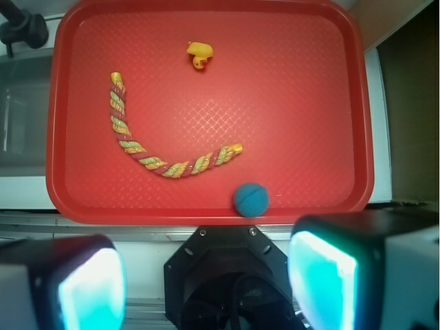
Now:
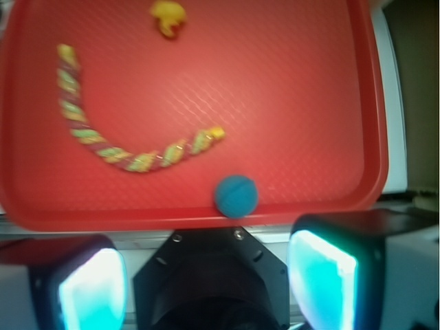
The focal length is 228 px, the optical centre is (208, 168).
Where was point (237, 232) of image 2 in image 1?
[251, 229]
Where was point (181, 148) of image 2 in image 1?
[207, 159]
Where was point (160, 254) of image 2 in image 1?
[188, 246]
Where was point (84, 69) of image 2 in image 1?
[129, 92]
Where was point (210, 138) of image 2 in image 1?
[231, 152]
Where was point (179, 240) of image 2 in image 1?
[203, 234]
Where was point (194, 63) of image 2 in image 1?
[219, 92]
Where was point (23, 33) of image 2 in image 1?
[74, 56]
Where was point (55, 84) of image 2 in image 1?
[104, 103]
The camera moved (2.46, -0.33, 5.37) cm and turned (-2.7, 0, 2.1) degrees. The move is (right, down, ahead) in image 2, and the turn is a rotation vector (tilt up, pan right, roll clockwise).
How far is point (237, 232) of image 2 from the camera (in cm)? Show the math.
In image 1: (251, 229)
Lens distortion: small
Corrected for the turn = (251, 229) rotated by (2.7, 0, -2.1) degrees = (253, 216)
Shift in x = 253 − 237 = 16 px
Pixels from centre = 253 − 208 = 45 px
Depth = (focal length × move right − pixels from centre × move ahead) / shift = (228 × 2.46 − 45 × 5.37) / 16 = (560.88 − 241.65) / 16 = 319.23 / 16 = 20.0 cm
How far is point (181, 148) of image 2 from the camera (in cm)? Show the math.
In image 1: (207, 159)
Lens distortion: small
Corrected for the turn = (207, 159) rotated by (2.7, 0, -2.1) degrees = (206, 148)
Shift in x = 206 − 181 = 25 px
Pixels from centre = 206 − 208 = -2 px
Depth = (focal length × move right − pixels from centre × move ahead) / shift = (228 × 2.46 − (-2) × 5.37) / 25 = (560.88 − (-10.74)) / 25 = 571.62 / 25 = 22.9 cm
